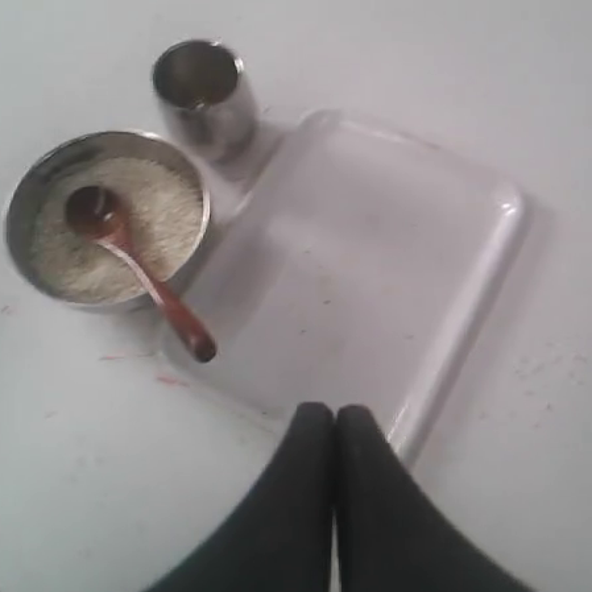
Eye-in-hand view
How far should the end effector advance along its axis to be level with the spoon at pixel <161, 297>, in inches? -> Roughly 11.7 in ahead of the tips.
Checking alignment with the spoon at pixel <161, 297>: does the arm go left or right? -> Left for the spoon at pixel <161, 297>.
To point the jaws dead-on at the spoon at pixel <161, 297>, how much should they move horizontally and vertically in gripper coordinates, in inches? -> It's 4.4 in left and 3.3 in down.
